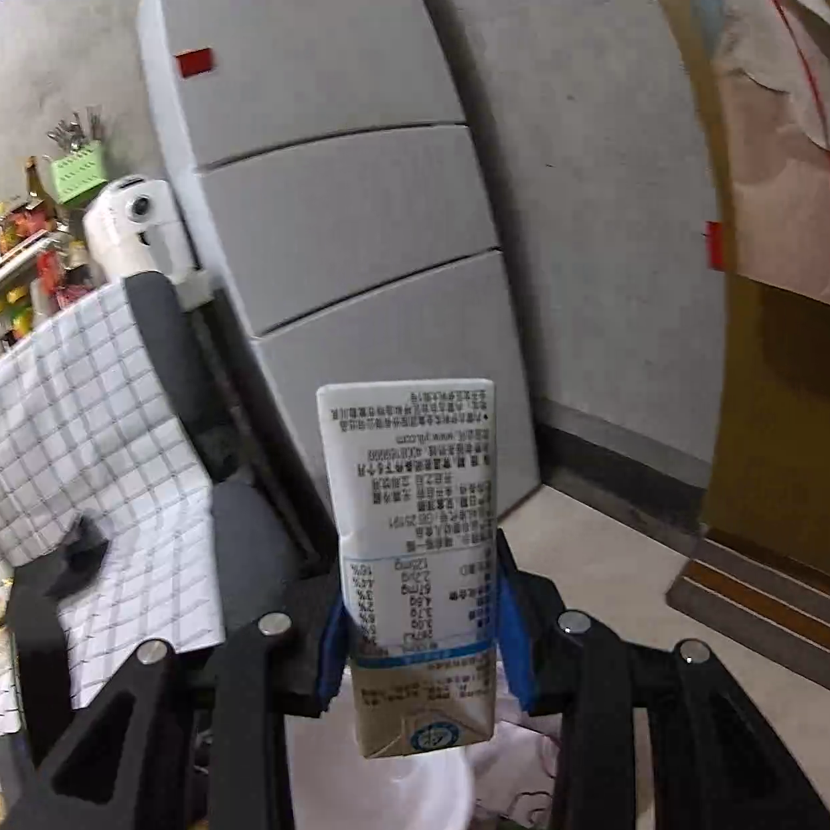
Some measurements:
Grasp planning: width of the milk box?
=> About 38 mm, judging by the image.
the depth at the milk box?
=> That's 95 mm.
